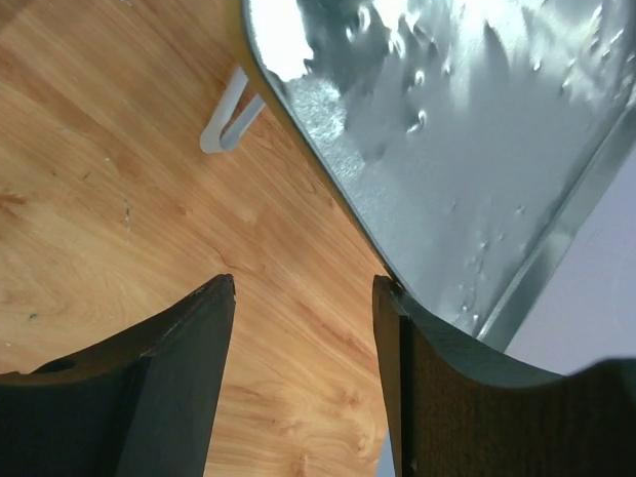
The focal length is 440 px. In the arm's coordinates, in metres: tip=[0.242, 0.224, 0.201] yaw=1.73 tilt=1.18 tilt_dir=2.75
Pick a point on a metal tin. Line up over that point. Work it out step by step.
Metal tin: at (467, 94)
Spot straight below the gripper: (72, 268)
Offset right in the picture ≈ 0.011 m
Offset up in the picture ≈ 0.057 m
Picture right, in the arm's axes = (cos(yaw), sin(yaw)) = (cos(1.73), sin(1.73)) = (-0.159, 0.987)
Picture up, in the arm's axes = (-sin(yaw), cos(yaw)) = (-0.987, -0.159)
Move = offset right * picture right + offset up * picture up = 0.011 * (-0.159, 0.987) + 0.057 * (-0.987, -0.159) = (-0.058, 0.002) m
Goal = tip + move = (0.242, 0.224) + (-0.058, 0.002) = (0.184, 0.226) m
Length of the move = sqrt((-0.058)^2 + 0.002^2) = 0.058 m
Lined up before the move (within 0.02 m)? 0.058 >= 0.02, so no
